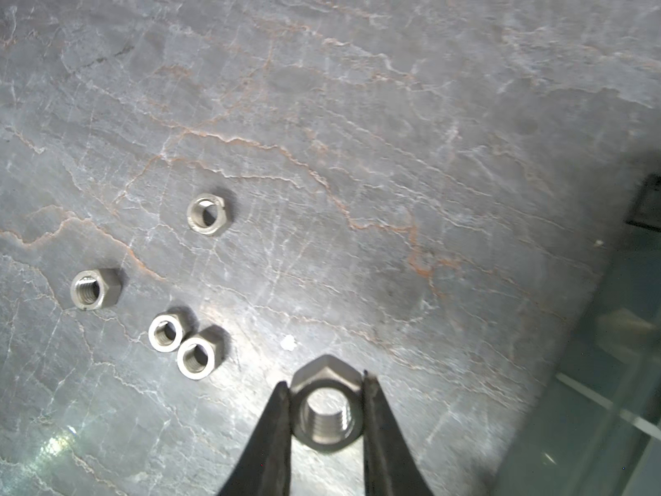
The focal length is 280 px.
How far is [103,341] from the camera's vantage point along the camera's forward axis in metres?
0.182

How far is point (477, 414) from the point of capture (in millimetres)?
170

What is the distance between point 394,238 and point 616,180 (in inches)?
5.24

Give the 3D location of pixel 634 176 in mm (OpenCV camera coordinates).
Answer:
(179, -39, 169)

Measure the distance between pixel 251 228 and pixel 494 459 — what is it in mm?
194

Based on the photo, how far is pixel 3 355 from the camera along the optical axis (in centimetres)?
18.5

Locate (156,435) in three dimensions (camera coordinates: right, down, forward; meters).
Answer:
(-0.113, 0.112, 0.179)

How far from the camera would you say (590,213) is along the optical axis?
170 mm

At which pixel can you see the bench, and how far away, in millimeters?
(348, 107), 178 millimeters

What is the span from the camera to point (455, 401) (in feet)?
0.561

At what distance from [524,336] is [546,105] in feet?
0.429

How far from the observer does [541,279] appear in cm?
17.0

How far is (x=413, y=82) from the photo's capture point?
0.577 ft

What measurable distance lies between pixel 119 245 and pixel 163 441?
0.402 ft

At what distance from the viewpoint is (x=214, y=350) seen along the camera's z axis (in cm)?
16.7
